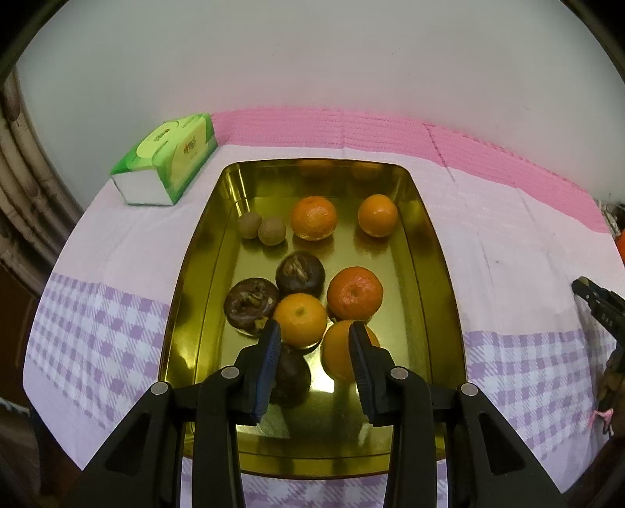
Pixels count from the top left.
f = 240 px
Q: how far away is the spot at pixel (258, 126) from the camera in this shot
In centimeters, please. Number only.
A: 35.0
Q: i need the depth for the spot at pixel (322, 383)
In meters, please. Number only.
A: 0.153
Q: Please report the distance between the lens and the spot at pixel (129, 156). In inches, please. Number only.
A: 8.4
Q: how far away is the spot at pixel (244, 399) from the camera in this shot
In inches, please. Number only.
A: 2.6
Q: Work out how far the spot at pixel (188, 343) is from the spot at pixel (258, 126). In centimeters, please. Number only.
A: 35.3
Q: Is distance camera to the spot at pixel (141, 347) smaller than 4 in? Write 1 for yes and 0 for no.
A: 0
